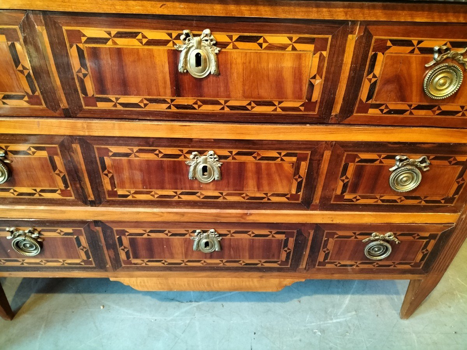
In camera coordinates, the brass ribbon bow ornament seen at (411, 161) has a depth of 83.7cm.
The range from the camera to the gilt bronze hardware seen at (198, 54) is 72.7cm.
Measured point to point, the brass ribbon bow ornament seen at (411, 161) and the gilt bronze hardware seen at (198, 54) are 48.2cm apart.
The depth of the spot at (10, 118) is 78.5cm.
